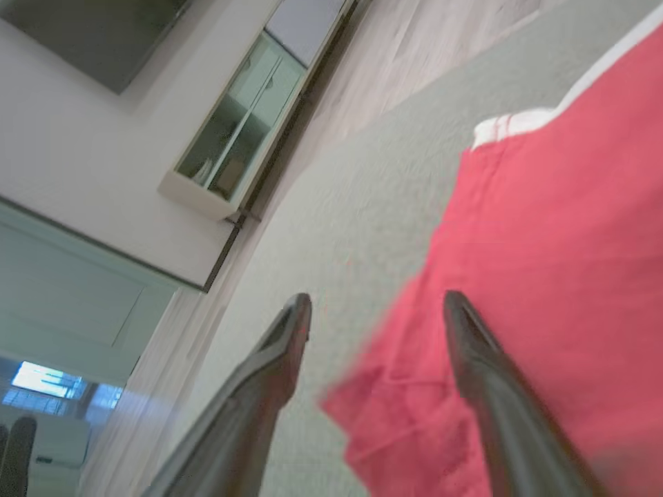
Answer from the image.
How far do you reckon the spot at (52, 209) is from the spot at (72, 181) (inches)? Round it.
distance from the spot at (52, 209) to the spot at (72, 181) is roughly 6 in
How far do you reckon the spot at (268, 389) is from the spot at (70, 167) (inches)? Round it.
distance from the spot at (268, 389) to the spot at (70, 167) is roughly 85 in
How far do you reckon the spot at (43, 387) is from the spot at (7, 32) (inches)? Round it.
distance from the spot at (43, 387) to the spot at (7, 32) is roughly 80 in
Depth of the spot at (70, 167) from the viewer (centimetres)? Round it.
In camera coordinates, the spot at (70, 167) has a depth of 180 cm.
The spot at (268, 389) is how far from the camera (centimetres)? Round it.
The spot at (268, 389) is at a depth of 8 cm.
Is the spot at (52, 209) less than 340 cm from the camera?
Yes
